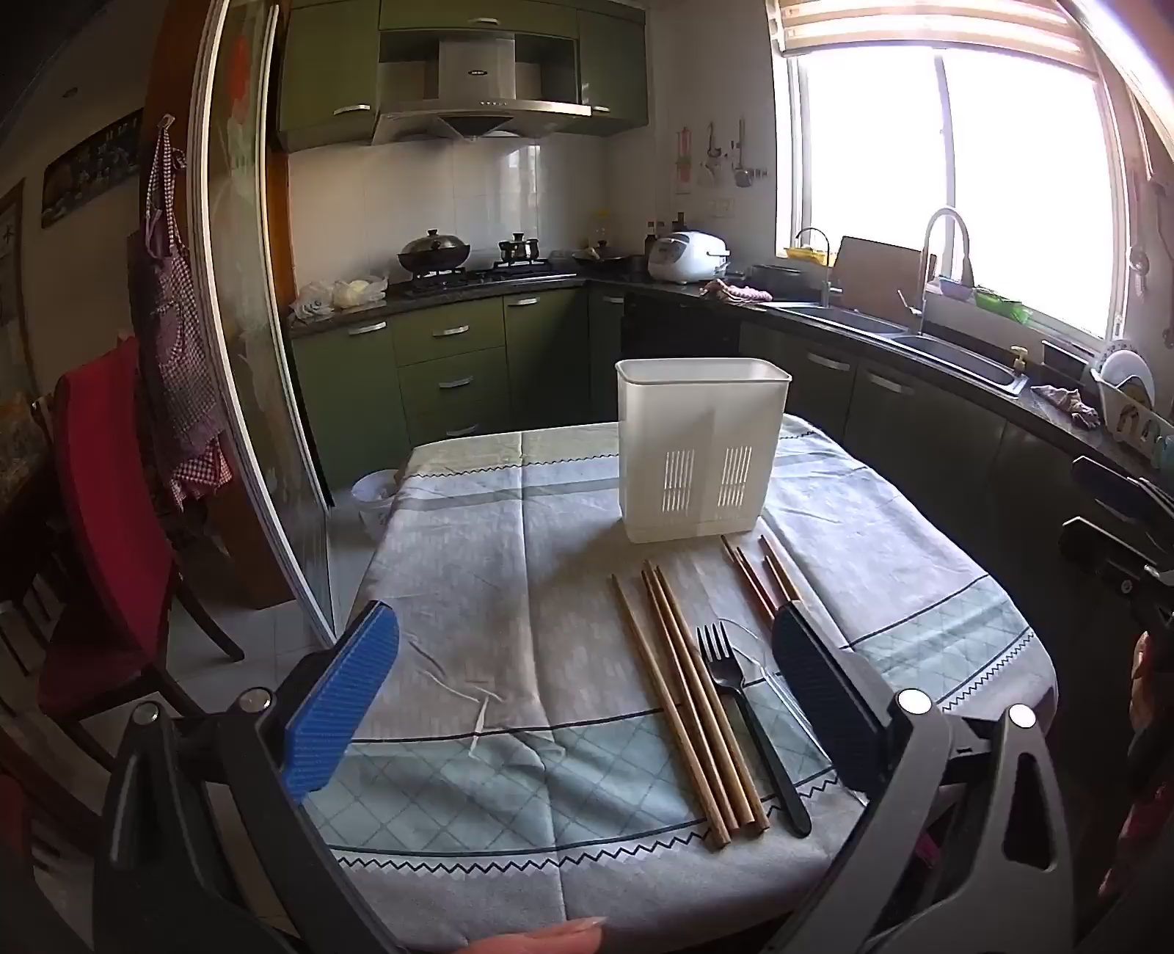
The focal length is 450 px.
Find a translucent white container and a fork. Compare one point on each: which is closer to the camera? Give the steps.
Translucent white container: pixel (698, 422), depth ≈ 34.9 cm
Fork: pixel (723, 667), depth ≈ 28.5 cm
Depths: 28.5 < 34.9
Closer: fork
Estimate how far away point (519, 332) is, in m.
1.81
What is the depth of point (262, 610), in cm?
120.0
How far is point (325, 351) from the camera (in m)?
1.44
